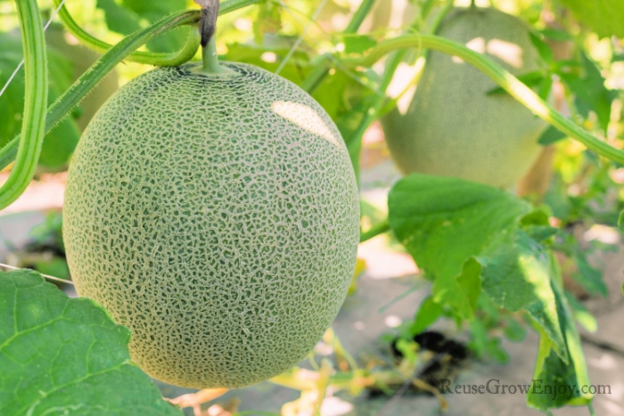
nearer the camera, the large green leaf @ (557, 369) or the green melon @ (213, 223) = green melon
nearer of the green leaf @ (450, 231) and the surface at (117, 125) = surface at (117, 125)
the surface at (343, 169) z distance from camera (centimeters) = 53.8
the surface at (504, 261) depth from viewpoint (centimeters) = 59.9
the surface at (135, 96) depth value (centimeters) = 52.4
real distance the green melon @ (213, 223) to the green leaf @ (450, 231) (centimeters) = 23.2
